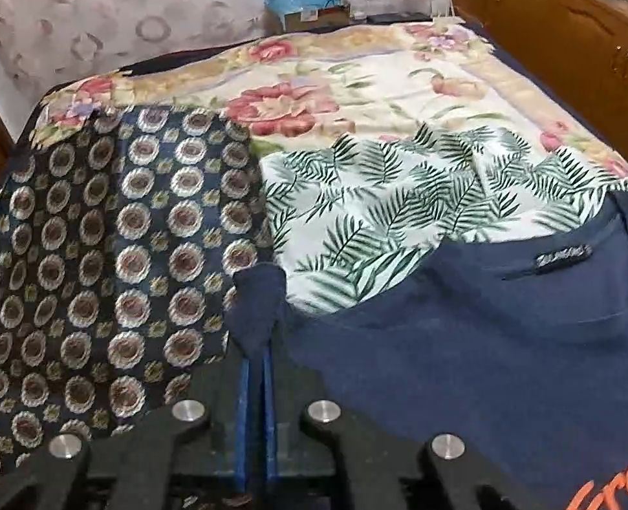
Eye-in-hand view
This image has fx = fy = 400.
| estimated depth of the leaf-print sheet at (367, 214) | 0.576 m |
| the point at (495, 31) depth estimate | 1.587 m |
| the circle-patterned bolster at (108, 266) distance from lens | 0.157 m |
